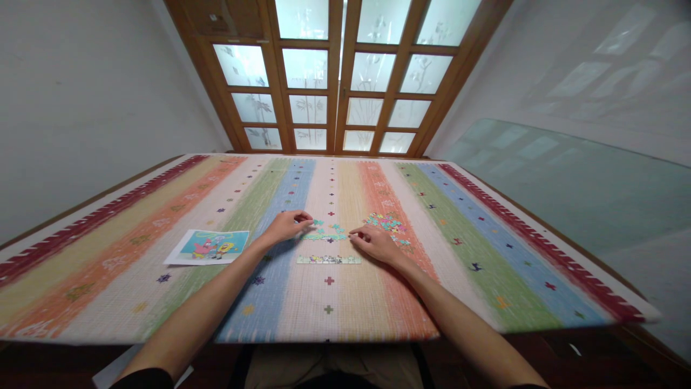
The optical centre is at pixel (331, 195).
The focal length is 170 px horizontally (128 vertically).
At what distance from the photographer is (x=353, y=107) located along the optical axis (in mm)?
1882

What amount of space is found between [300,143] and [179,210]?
1.966 meters

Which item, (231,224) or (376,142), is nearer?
(231,224)

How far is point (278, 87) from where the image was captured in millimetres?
1689

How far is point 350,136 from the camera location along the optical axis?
7.040 feet

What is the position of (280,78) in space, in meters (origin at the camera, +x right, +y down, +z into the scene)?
(-0.493, -1.513, 1.639)

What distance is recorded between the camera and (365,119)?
6.657 ft

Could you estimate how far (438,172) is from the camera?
79.9cm

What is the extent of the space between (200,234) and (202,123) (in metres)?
2.196

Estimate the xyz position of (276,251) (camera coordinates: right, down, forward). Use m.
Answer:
(-0.132, 0.181, 0.411)

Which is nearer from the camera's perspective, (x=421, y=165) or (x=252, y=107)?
(x=421, y=165)

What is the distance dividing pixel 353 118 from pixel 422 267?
2150mm

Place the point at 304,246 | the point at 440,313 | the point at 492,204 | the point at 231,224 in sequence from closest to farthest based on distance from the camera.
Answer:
the point at 440,313 → the point at 304,246 → the point at 231,224 → the point at 492,204

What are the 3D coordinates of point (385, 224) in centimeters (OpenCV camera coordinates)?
(16.3, 11.5, 49.9)

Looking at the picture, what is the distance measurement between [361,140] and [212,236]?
2247mm

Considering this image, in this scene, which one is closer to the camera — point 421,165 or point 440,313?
point 440,313

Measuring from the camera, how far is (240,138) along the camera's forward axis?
2.140 metres

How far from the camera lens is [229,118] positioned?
193.8cm

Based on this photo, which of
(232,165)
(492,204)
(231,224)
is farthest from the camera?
(232,165)

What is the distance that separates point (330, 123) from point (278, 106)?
626 mm

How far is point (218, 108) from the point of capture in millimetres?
1835

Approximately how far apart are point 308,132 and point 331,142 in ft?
1.153

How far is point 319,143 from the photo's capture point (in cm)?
226.5
